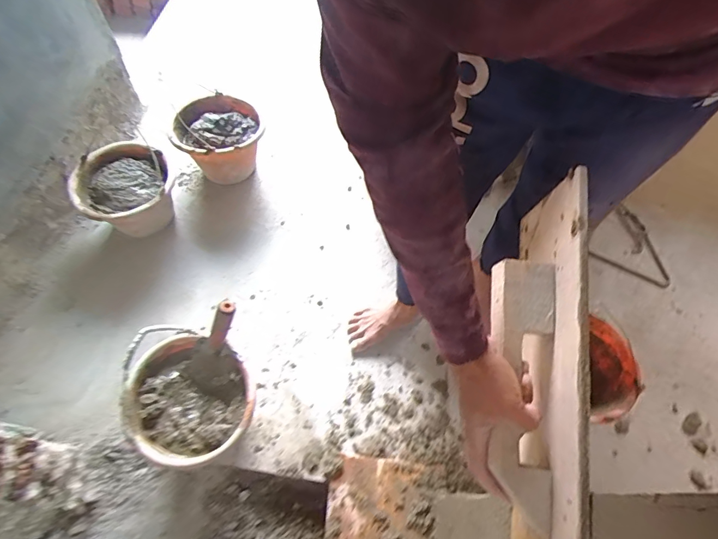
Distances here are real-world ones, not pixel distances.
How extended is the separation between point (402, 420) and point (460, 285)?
0.655 meters

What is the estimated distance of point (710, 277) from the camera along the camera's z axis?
46.78 inches

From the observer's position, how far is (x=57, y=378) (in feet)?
3.051

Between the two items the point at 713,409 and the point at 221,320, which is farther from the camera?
the point at 713,409

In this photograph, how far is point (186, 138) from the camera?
3.780 feet

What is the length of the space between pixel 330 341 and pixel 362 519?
0.388 metres

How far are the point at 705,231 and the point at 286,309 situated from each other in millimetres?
1304

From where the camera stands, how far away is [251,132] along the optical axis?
1.166 m

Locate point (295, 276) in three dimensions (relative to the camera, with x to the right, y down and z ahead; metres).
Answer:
(-0.169, 0.020, 1.111)

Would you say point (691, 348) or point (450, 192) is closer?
point (450, 192)

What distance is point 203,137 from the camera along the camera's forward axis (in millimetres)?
1136

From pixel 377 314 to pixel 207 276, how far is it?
0.440 metres

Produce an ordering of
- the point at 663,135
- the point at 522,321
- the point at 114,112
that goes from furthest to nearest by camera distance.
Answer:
1. the point at 114,112
2. the point at 663,135
3. the point at 522,321

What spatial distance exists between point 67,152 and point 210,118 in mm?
359

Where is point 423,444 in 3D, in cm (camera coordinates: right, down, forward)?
(14.5, 39.2, 93.3)

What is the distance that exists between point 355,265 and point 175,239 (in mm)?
487

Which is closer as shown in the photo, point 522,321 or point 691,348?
point 522,321

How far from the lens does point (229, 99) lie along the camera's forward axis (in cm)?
122.4

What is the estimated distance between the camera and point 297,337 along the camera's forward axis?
3.395ft

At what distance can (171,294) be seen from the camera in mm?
1022

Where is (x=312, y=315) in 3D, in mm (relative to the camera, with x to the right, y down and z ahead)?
(-120, 118, 1066)

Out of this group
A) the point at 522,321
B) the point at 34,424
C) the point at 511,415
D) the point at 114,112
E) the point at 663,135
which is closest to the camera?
the point at 511,415

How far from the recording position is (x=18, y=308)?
0.948m
